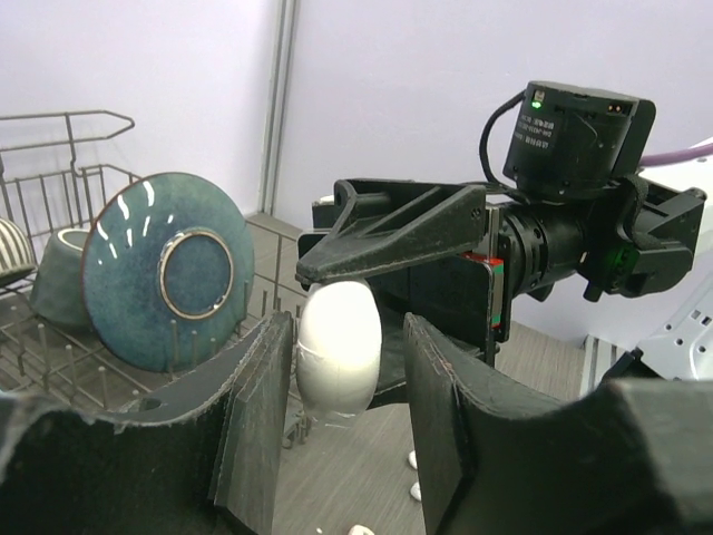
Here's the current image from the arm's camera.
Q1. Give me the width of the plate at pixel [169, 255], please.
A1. From the image, the width of the plate at pixel [169, 255] is estimated at 186 mm.

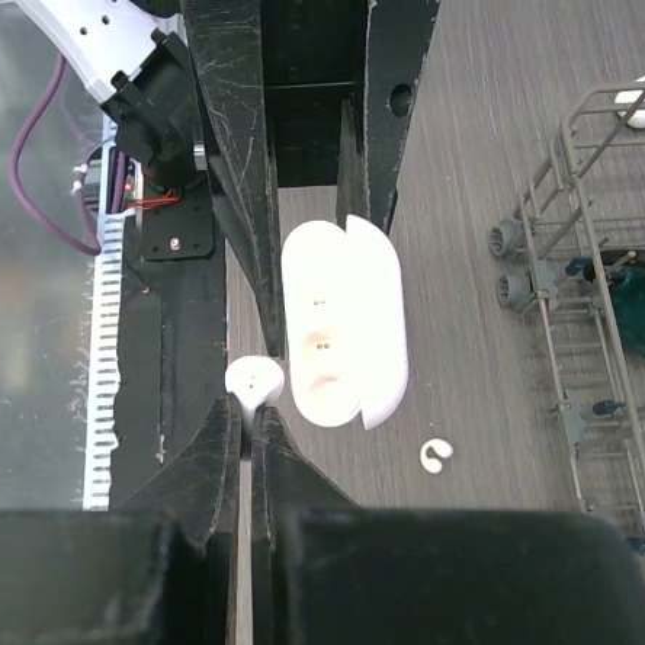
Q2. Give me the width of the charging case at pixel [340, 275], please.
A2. From the image, the width of the charging case at pixel [340, 275] is estimated at 37 mm.

